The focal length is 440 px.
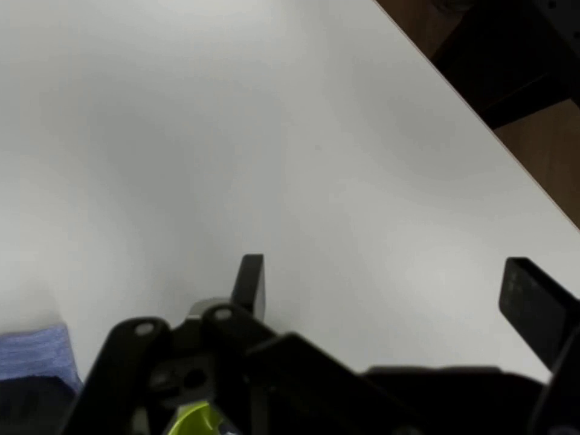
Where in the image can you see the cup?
(197, 420)

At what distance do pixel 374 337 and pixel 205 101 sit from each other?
250 mm

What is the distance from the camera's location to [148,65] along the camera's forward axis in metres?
0.386

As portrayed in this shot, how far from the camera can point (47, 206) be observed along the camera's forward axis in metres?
0.393

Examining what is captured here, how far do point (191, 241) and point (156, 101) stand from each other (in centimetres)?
12.5

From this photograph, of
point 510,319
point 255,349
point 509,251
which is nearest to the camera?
point 255,349

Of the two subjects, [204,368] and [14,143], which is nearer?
[204,368]

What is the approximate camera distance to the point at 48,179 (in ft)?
1.288

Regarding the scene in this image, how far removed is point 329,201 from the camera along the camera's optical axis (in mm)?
379

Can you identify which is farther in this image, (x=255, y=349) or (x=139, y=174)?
(x=139, y=174)

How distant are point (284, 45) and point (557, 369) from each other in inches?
13.64

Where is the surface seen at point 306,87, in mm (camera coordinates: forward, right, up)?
(379, 14, 111)

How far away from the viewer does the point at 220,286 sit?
1.267ft

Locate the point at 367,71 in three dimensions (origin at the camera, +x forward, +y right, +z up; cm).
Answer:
(37.5, 6.6, 12.4)

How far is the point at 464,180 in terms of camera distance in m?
0.372

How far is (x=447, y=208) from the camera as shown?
14.70 inches

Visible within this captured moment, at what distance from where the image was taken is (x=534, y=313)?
0.135 metres
